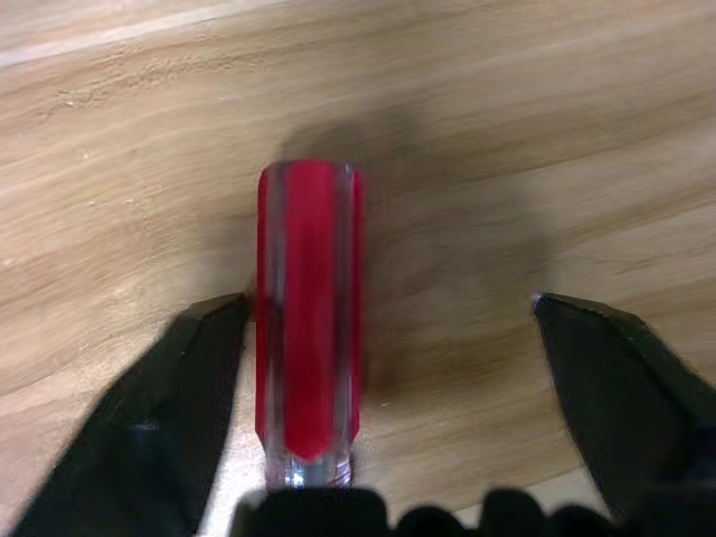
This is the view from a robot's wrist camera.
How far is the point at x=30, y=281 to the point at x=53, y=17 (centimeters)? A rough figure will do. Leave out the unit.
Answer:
7
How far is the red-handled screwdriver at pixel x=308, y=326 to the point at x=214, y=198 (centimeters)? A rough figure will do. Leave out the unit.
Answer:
5
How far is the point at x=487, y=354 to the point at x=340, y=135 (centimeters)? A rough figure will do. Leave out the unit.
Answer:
7
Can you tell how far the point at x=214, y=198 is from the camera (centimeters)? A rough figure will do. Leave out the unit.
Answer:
11
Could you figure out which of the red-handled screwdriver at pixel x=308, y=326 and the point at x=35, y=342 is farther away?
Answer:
point at x=35, y=342
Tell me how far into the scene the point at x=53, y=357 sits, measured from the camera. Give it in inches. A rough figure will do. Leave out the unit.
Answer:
4
